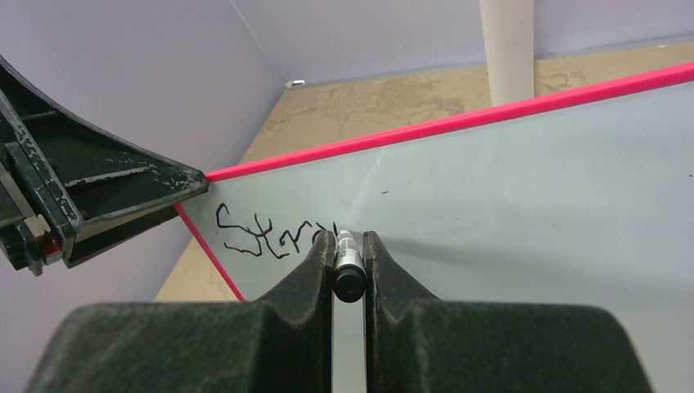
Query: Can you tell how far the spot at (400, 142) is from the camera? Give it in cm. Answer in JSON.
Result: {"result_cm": 18.8}
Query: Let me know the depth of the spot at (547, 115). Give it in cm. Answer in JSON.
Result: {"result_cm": 16.0}
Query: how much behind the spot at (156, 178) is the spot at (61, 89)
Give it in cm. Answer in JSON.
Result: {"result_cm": 29.2}
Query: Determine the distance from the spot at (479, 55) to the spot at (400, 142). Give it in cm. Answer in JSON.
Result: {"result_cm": 54.0}
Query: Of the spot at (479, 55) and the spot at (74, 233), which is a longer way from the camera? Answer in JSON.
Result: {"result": "spot at (479, 55)"}
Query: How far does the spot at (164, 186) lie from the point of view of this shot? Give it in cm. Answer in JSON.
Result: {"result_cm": 20.9}
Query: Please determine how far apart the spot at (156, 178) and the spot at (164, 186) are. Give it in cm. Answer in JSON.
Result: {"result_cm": 0.6}
